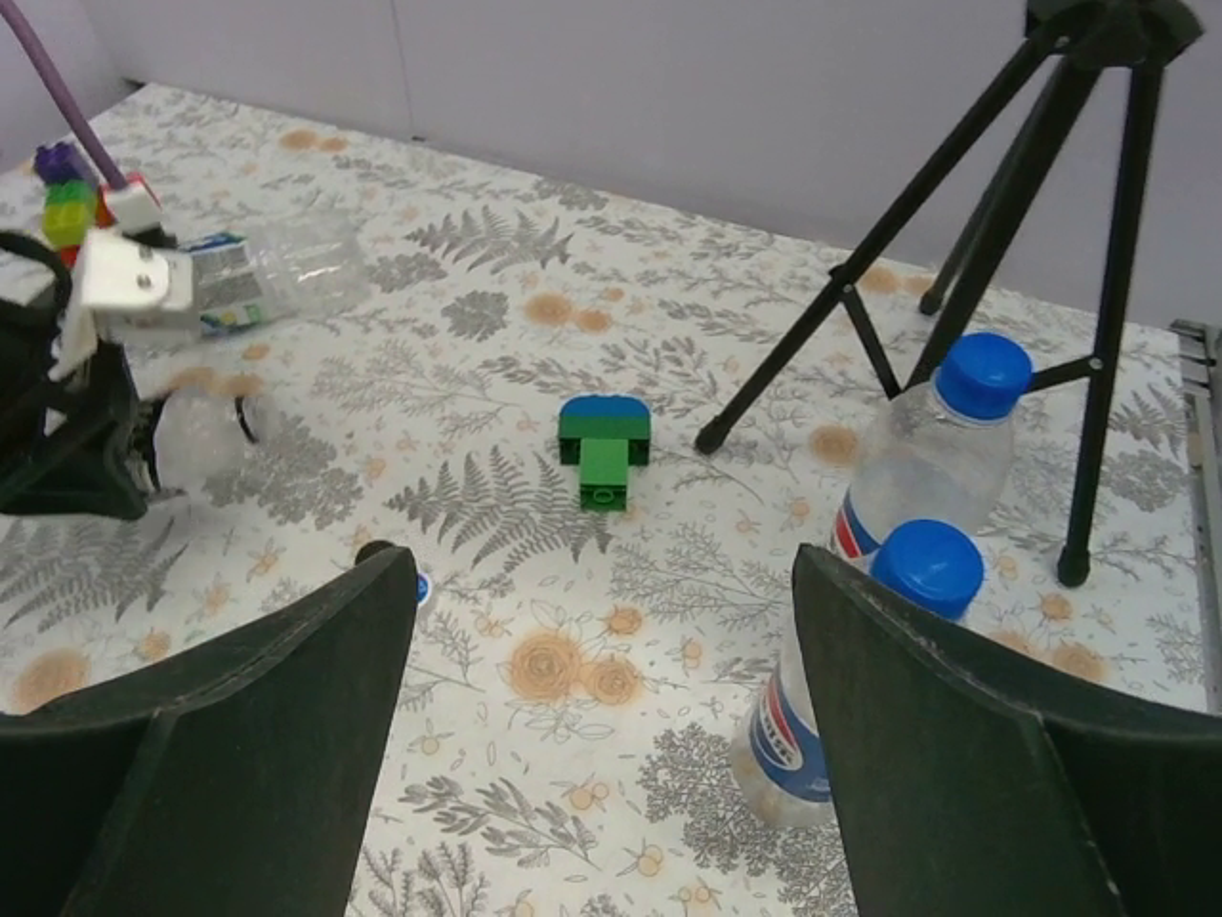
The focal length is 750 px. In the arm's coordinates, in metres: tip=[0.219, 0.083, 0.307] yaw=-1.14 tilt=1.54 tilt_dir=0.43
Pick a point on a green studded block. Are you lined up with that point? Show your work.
Green studded block: at (608, 449)
Spot straight below the gripper: (610, 865)
Offset right in the image ≈ -0.002 m
Offset up in the image ≈ 0.244 m
Image right, in the arm's axes = (cos(yaw), sin(yaw)) = (cos(-1.14), sin(-1.14)) = (0.418, -0.909)
Image up, in the arm's axes = (-sin(yaw), cos(yaw)) = (0.909, 0.418)
Move = offset right × image right + offset up × image up = -0.002 × (0.418, -0.909) + 0.244 × (0.909, 0.418) = (0.221, 0.104) m
Goal = tip + move = (0.219, 0.083) + (0.221, 0.104) = (0.440, 0.187) m
Distance to move = √(0.221² + 0.104²) = 0.244 m
Lined up (within 0.02 m)? 0.244 ≥ 0.02, so no
